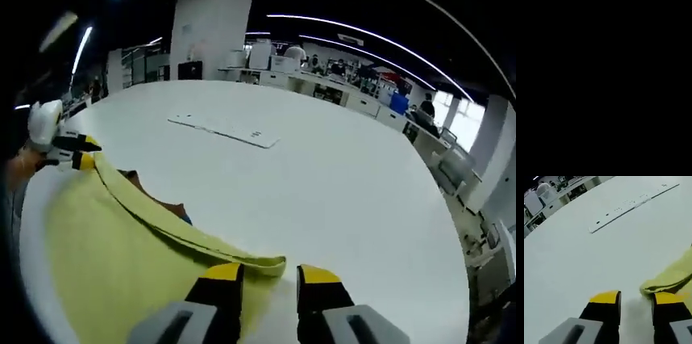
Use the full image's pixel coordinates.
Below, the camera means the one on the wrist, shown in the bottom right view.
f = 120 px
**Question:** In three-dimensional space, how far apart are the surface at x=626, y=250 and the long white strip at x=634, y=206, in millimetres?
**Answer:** 154 mm

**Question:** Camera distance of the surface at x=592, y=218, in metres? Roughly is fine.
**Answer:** 0.36 m

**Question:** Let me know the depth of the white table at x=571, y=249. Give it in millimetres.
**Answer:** 289 mm

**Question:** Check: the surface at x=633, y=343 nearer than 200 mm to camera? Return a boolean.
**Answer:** True

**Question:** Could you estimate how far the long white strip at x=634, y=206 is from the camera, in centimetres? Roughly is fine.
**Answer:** 29 cm

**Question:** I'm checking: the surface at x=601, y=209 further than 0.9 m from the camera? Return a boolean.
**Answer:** False

